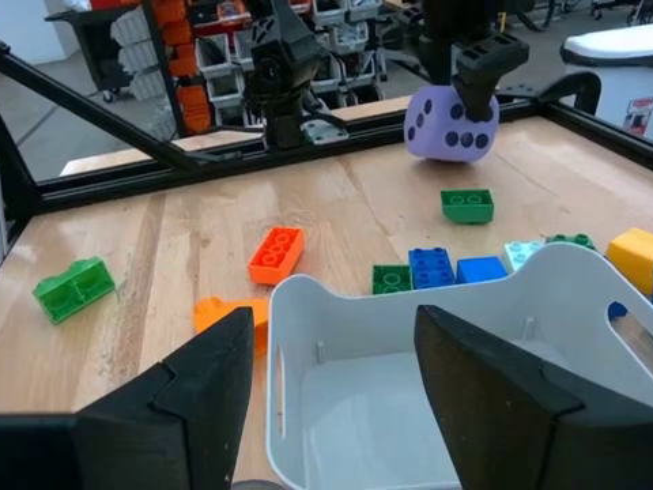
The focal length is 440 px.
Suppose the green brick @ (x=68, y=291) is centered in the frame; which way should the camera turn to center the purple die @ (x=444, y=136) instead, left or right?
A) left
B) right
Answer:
B) right
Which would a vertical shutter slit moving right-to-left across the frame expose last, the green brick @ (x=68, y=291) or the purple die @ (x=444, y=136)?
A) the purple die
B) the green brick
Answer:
B) the green brick
